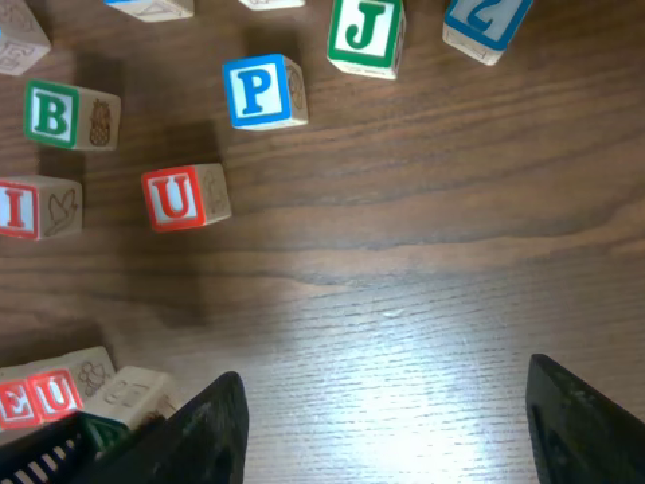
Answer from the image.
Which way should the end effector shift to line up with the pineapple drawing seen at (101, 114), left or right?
left
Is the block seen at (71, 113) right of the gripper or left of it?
left
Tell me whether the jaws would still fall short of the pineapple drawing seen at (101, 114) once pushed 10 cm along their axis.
yes
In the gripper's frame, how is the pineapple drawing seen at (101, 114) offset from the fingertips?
14.7 cm to the left, 3.6 cm up, 16.6 cm forward
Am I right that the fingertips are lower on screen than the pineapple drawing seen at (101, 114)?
yes
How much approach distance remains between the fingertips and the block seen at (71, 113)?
~15.1 cm
